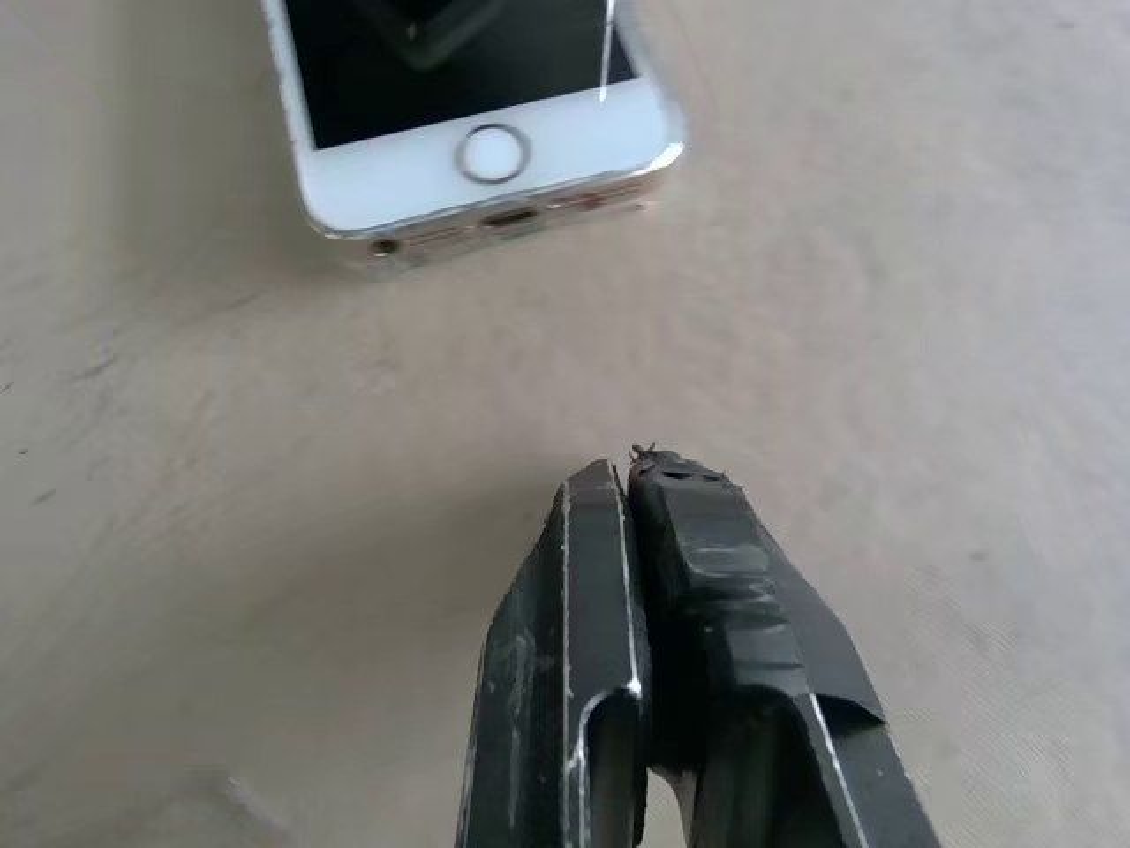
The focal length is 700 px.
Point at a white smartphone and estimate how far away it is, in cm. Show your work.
Pixel: (548, 122)
Endpoints: (291, 134), (648, 65)
Span in the image = sqrt((648 - 291)^2 + (134 - 65)^2) = 364 px
Physical span: about 6.1 cm
Distance from the camera = focal length * physical span / span in the image = 700 * 6.1 / 364 = 11.7 cm
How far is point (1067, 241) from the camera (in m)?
0.127
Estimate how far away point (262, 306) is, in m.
0.118
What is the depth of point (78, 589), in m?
0.105
